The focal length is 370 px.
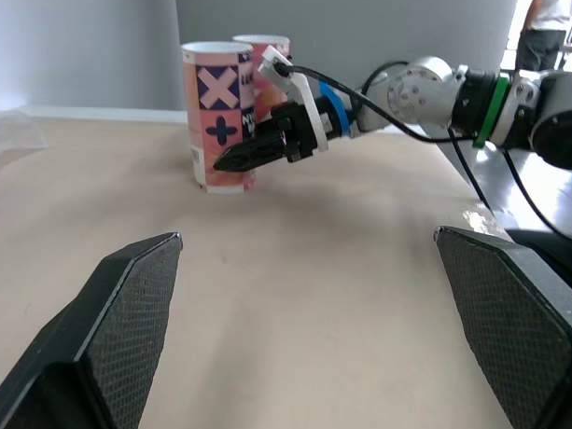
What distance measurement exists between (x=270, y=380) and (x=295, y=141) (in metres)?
0.235

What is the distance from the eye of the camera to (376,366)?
0.203 meters

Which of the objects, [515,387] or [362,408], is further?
[362,408]

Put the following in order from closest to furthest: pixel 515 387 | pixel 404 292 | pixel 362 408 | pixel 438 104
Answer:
1. pixel 515 387
2. pixel 362 408
3. pixel 404 292
4. pixel 438 104

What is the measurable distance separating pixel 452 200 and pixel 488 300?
34.5cm

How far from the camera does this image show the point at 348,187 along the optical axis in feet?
1.347

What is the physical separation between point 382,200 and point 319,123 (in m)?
0.104

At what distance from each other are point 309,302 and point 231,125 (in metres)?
0.195

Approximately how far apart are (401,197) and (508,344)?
0.338m

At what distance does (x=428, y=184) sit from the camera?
42.7 cm

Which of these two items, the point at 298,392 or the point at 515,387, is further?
the point at 298,392

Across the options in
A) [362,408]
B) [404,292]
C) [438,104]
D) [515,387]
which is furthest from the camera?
[438,104]

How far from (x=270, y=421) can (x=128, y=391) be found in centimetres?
12.7

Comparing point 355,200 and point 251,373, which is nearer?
point 251,373

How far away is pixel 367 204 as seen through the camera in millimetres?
377

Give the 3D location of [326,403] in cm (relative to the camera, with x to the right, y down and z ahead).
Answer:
(2.0, 9.4, 18.3)

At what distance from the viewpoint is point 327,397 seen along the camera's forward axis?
18.5 centimetres

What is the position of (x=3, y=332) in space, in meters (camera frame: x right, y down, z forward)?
(-0.170, 0.071, 0.220)

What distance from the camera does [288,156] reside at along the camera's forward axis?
0.370m

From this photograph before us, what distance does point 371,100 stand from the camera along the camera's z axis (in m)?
0.360

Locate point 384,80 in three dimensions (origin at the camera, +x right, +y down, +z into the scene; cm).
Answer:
(9.8, -13.3, 36.0)

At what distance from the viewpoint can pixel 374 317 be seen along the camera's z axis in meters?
0.235

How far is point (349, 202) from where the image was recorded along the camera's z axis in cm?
37.8
